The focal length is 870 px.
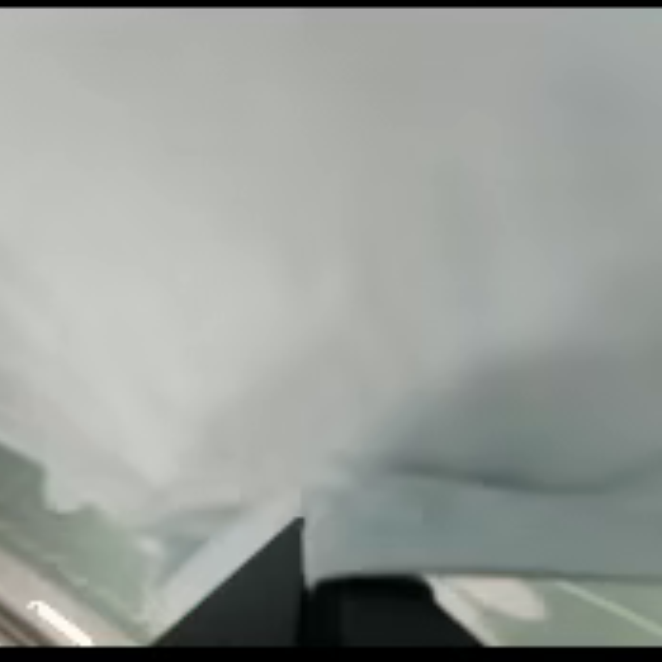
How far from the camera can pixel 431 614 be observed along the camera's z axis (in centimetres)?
14.0

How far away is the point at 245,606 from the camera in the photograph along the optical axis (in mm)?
141

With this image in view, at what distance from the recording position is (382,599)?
14.6 cm

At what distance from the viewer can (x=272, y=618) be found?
137 mm

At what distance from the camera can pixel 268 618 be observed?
0.137 meters
